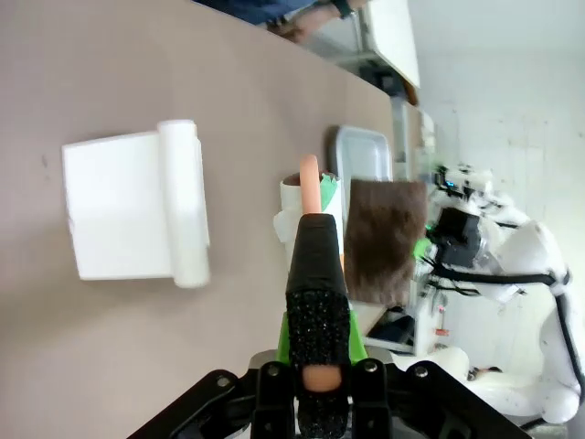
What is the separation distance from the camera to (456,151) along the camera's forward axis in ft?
10.36

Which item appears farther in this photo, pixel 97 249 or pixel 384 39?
pixel 384 39

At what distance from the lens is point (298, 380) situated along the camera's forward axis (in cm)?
9.8

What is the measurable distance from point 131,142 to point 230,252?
0.633 feet

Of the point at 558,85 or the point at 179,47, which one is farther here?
the point at 558,85

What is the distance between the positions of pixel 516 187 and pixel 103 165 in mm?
3632

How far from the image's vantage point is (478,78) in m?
2.86

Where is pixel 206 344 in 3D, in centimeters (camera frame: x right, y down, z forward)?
(-9.6, 13.3, 34.5)

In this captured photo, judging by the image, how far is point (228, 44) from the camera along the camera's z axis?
35.1cm

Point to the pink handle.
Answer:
(311, 187)

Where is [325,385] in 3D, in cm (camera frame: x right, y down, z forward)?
(1.1, 5.2, 9.8)

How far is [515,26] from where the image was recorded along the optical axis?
2150 millimetres

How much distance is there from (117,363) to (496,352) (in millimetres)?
4010

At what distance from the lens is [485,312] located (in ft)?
10.24

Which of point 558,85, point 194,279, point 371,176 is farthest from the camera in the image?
point 558,85

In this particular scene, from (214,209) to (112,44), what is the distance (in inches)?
7.90

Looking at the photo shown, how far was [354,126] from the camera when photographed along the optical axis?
66.3 centimetres

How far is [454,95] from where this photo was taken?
3042mm
